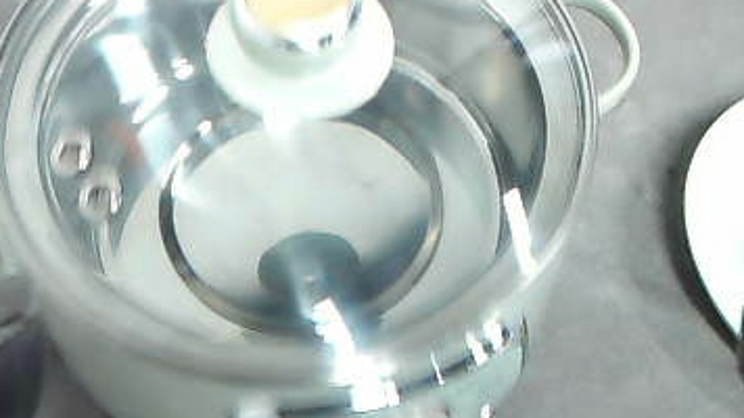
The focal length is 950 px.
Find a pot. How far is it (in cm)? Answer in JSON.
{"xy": [241, 268], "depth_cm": 45.0}
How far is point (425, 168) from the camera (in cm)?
49.4
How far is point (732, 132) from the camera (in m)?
0.544
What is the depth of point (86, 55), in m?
0.401
